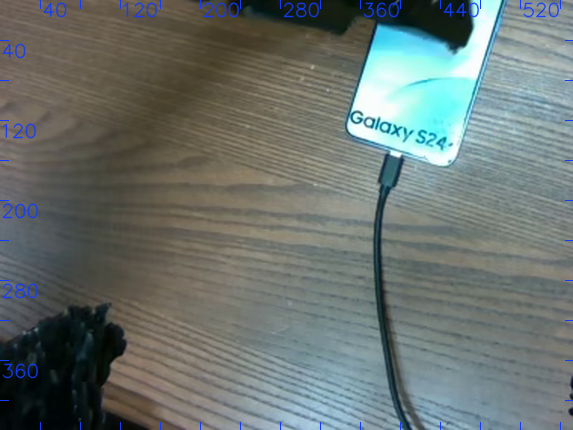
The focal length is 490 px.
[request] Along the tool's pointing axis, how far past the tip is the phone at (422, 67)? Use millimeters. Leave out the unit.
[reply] 237
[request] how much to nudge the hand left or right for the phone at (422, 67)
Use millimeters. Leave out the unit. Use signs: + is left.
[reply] -45
